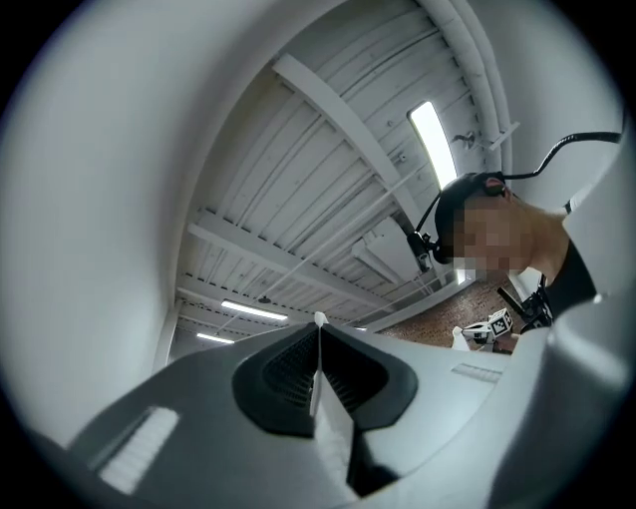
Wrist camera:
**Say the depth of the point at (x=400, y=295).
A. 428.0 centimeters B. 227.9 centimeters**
A

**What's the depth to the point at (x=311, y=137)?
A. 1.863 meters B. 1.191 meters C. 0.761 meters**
B

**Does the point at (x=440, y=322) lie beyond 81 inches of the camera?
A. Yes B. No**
A

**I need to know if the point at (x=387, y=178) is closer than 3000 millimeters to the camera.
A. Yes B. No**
A

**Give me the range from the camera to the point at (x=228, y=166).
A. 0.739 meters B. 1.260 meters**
B

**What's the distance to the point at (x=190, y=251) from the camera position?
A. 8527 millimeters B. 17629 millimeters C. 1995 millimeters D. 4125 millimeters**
C

